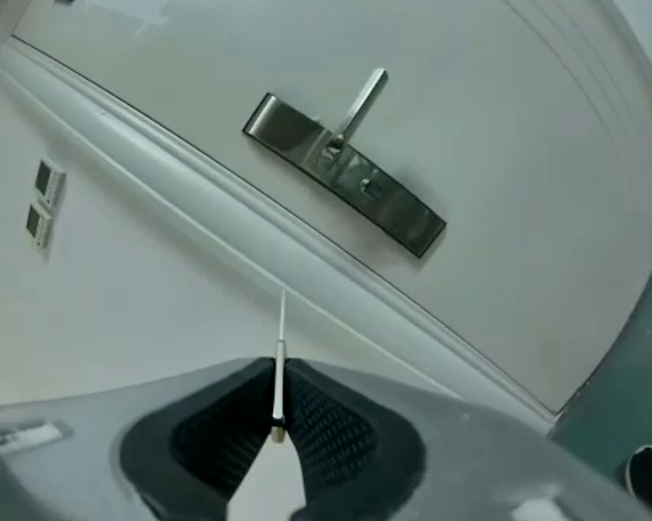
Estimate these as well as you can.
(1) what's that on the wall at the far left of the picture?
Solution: it's a pair of small white panels with dark screens, probably wall controls.
(2) Between the lock plate at column 345, row 176 and the point at column 363, row 280, which is at greater depth? Tell me briefly.
Solution: The point at column 363, row 280 is the farther one.
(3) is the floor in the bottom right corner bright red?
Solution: no, the floor there is a dull green.
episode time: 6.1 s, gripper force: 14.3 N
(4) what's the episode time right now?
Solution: 6.1 s
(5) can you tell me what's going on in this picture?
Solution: a gripper with black fingers is holding a thin, pointed tool with a pale handle in front of a white door and wall, all seen at a tilt.
(6) Please compare the point at column 453, row 306 and the point at column 296, row 227 and say which is nearer to the camera. Tell me briefly.
Solution: The point at column 296, row 227, I think.
(7) Estimate depth: the point at column 240, row 16. Tell me briefly.
Solution: I'd say 24.3 centimetres.
(8) Work out how far the point at column 296, row 227 is from the point at column 127, row 227. Tell me briefly.
Solution: approx 28.9 centimetres
